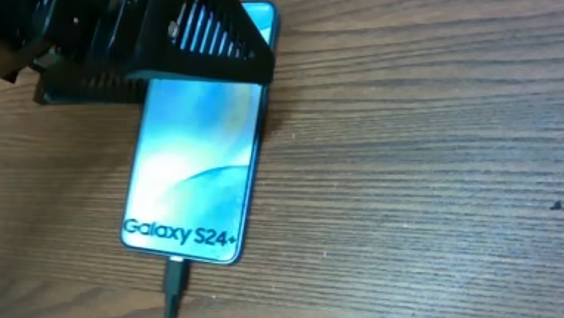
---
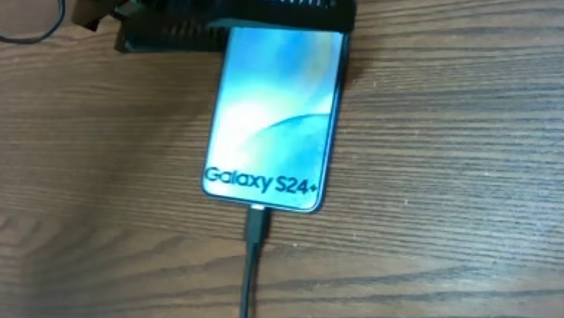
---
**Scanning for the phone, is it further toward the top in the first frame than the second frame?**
No

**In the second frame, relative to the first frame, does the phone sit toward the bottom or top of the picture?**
Top

